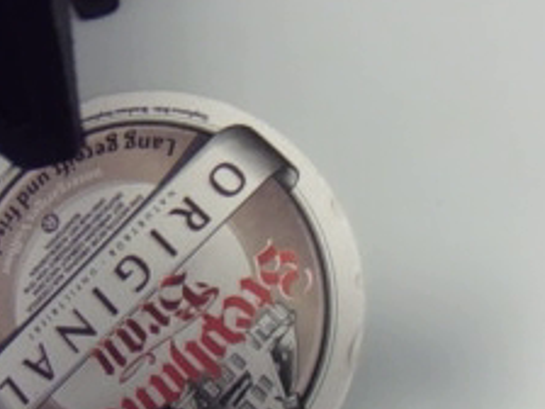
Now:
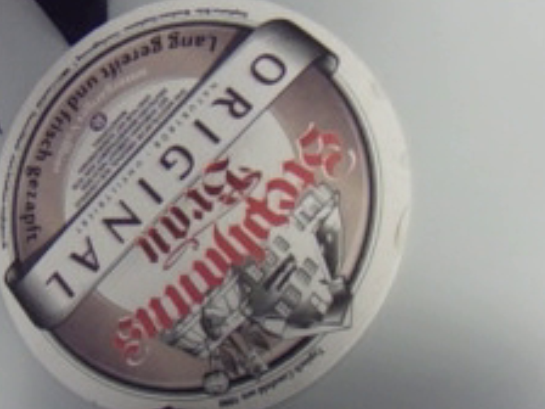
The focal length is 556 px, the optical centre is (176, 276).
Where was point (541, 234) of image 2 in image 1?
[483, 353]
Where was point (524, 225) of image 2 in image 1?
[467, 344]
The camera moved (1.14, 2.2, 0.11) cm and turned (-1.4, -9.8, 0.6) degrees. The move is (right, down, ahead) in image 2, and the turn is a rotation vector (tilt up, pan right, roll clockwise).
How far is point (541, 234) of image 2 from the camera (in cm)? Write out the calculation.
Match in image 1: (483, 353)
Lens distortion: too large to triangulate
Estimated depth ≈ 9.4 cm
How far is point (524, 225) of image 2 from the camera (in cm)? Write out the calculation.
Match in image 1: (467, 344)
Lens distortion: too large to triangulate
Estimated depth ≈ 9.6 cm
